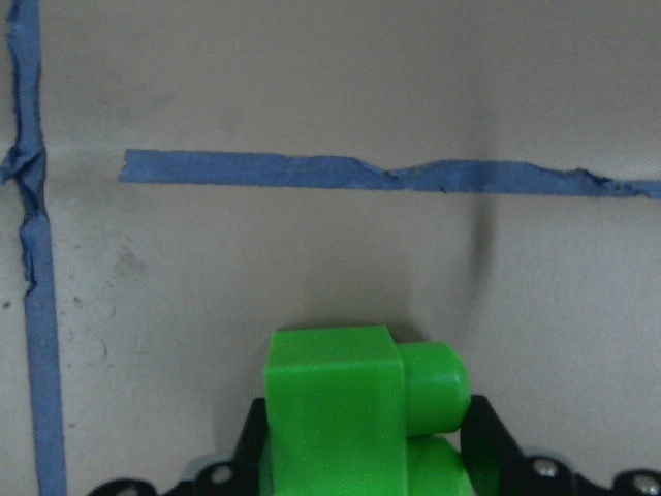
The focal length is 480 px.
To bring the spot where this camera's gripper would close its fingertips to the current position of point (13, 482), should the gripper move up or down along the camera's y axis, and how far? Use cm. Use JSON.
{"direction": "down", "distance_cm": 2.5}

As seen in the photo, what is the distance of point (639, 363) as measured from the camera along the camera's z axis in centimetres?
16.4

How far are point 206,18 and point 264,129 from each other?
0.037m

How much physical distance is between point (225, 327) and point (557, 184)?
117 millimetres

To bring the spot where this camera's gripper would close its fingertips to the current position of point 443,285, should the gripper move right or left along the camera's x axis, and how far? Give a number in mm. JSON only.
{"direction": "right", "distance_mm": 25}

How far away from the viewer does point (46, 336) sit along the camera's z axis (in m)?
0.158

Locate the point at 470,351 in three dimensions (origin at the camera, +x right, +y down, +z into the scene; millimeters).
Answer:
(46, 35, 162)

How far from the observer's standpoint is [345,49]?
0.146 metres

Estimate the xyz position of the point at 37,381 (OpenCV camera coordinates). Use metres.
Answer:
(-0.099, 0.045, 0.161)

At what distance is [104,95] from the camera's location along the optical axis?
0.480 feet

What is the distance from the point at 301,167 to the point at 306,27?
1.64 inches

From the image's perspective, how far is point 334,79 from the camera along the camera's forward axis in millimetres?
147

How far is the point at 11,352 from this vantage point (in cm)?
15.9

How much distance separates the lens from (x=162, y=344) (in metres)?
0.160

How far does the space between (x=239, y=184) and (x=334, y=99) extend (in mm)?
40

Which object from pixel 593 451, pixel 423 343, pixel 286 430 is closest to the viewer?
pixel 286 430

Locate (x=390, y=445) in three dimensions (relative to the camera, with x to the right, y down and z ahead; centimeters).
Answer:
(1.6, 5.3, 13.0)

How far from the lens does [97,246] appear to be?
0.154 metres

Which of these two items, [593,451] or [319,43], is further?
[593,451]

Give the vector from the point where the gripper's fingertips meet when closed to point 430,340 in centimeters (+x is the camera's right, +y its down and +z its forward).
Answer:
(2.1, -2.7, 0.1)

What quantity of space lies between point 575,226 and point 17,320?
18.6 centimetres

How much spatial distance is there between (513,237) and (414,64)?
0.207ft

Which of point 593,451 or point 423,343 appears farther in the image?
point 593,451

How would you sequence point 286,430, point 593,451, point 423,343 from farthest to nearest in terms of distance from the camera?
1. point 593,451
2. point 423,343
3. point 286,430

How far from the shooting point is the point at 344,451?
12.9 cm

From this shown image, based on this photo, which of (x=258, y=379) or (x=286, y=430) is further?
(x=258, y=379)

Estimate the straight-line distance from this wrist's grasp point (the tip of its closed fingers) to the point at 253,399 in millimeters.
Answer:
39
